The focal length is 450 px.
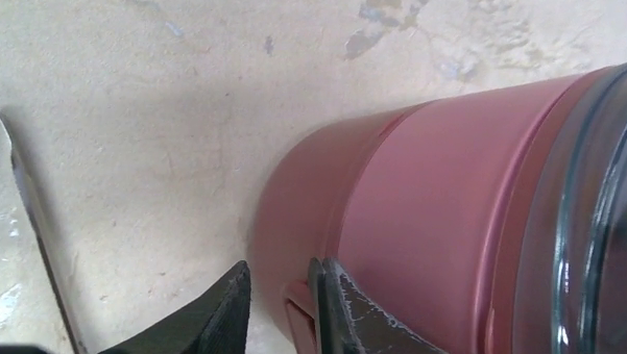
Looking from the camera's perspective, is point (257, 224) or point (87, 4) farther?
point (257, 224)

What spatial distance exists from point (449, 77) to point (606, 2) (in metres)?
0.230

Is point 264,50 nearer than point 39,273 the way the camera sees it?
No

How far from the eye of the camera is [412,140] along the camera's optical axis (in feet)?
0.551

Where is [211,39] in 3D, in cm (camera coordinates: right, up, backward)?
(-5.5, 7.4, -24.2)

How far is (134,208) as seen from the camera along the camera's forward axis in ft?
0.734

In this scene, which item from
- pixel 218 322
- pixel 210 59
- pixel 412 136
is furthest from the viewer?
pixel 210 59

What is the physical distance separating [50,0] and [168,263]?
13.6 cm

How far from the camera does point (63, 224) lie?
0.208 metres

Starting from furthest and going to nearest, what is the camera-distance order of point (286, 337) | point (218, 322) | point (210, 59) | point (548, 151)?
point (286, 337) > point (210, 59) > point (548, 151) > point (218, 322)

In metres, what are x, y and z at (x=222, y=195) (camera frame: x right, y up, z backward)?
(-0.050, -0.010, -0.247)

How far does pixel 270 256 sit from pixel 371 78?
136 mm

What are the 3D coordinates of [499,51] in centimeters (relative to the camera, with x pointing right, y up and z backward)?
(14.7, 9.9, -35.8)

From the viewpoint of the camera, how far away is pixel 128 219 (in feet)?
0.730

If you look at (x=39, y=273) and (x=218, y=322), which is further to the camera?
(x=39, y=273)

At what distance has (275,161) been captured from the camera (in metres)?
0.262

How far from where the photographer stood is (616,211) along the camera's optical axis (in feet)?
0.343

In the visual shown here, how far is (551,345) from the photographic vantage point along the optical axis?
97 millimetres

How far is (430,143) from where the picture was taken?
0.159m

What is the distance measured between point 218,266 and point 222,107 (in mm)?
87

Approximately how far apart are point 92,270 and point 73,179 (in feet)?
0.146

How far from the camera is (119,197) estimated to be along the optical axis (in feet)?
0.723

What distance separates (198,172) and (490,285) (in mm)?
169
